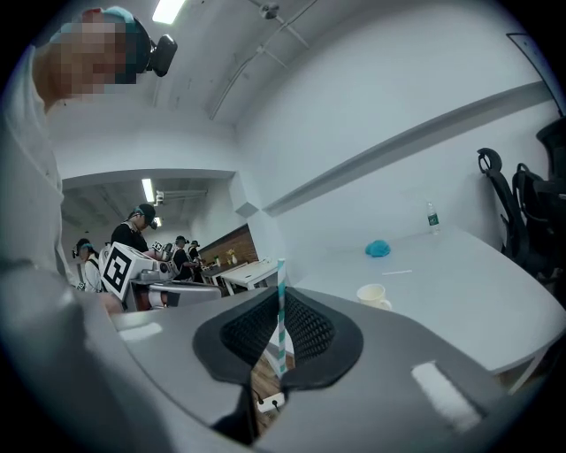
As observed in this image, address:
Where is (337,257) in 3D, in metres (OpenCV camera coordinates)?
(0.443, 0.278, 1.032)

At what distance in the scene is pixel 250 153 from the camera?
5.891 ft

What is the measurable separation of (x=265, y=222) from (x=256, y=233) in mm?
238

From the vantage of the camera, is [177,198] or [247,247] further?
[177,198]

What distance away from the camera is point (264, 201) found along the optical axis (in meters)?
1.76

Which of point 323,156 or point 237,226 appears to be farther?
point 237,226

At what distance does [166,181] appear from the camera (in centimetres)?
296.0

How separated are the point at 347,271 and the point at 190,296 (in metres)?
0.78

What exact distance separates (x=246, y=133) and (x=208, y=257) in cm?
422.3

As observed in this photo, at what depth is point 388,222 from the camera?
0.97m

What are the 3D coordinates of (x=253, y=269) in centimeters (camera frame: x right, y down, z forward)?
(-36.7, 56.0, 157.6)

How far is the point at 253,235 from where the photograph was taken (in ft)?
6.61

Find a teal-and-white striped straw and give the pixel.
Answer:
(280, 318)

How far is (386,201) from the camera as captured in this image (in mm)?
955

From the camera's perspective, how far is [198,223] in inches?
169.85

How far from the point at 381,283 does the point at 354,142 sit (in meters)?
1.04

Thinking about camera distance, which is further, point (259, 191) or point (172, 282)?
point (259, 191)

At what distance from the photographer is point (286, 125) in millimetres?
1322
